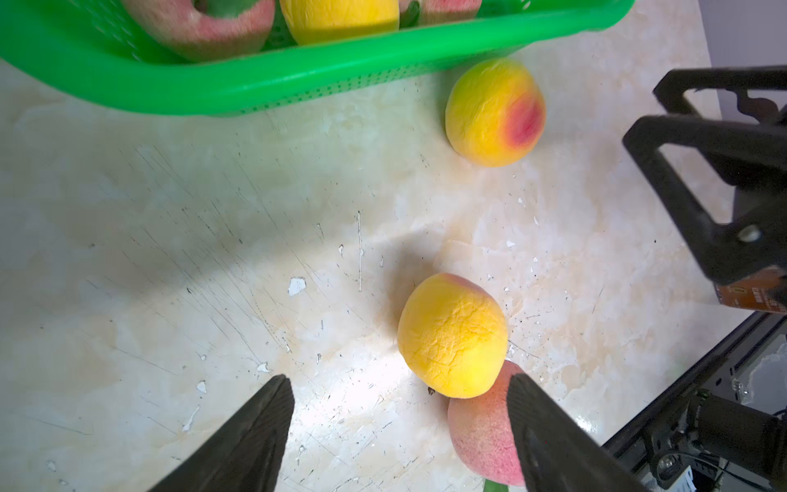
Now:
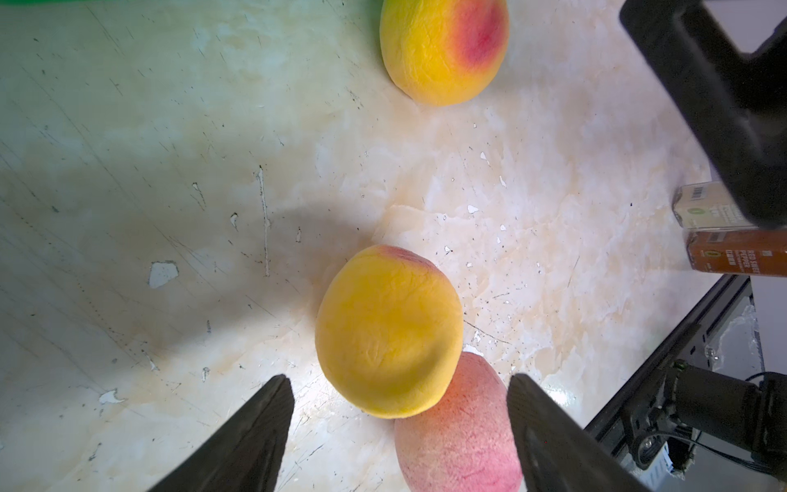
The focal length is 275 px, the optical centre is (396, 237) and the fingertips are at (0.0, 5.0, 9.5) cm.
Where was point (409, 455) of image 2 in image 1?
[462, 431]
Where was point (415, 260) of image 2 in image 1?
[470, 286]
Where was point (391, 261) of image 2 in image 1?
[456, 286]
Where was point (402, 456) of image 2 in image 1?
[457, 432]
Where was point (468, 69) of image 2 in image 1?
[514, 147]
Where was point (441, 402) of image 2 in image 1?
[487, 394]
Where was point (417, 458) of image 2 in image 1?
[469, 433]
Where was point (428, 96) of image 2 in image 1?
[481, 161]
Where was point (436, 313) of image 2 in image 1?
[487, 327]
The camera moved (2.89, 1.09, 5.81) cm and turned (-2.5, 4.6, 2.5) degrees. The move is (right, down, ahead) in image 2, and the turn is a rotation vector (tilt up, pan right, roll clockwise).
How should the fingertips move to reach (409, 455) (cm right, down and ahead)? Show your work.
In image 1: (462, 431)
Lens distortion: small
Corrected for the turn = (462, 431) rotated by (2.5, -4.6, -2.5) degrees = (445, 408)
Shift in y = 408 − 455 = -47 px
Pixels from centre = 408 − 237 = 171 px
Depth = (focal length × move down − pixels from centre × move ahead) ÷ shift = (275 × 1.09 − 171 × 5.81) ÷ (-47) = (299.75 − 993.51) ÷ (-47) = -693.76 ÷ (-47) = 14.8 cm
Right of the camera ≈ 0.7 cm
Down from the camera ≈ 11.0 cm
Offset = (right, down, depth) − fingertips = (0.7, 11.0, 14.8) − (0.0, 5.0, 9.5) = (0.7, 6.0, 5.3) cm
Would closing now pinch that exact spot? no
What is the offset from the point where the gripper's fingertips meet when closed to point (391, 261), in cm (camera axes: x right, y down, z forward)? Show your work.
In image 1: (456, 286)
Lens distortion: small
Corrected for the turn = (456, 286) rotated by (2.5, -4.6, -2.5) degrees = (435, 271)
Shift in x = 435 − 391 = 44 px
Pixels from centre = 435 − 396 = 39 px
Depth = (focal length × move right − pixels from centre × move ahead) ÷ shift = (275 × 2.89 − 39 × 5.81) ÷ 44 = (794.75 − 226.59) ÷ 44 = 568.16 ÷ 44 = 12.9 cm
Right of the camera = (x − centre x) × depth ÷ focal length = (391 − 396) × 12.9 ÷ 275 = -0.2 cm
Down from the camera = (y − centre y) × depth ÷ focal length = (261 − 237) × 12.9 ÷ 275 = 1.1 cm
Offset = (right, down, depth) − fingertips = (-0.2, 1.1, 12.9) − (0.0, 5.0, 9.5) = (-0.2, -3.9, 3.4) cm
Would closing now pinch that exact spot? no
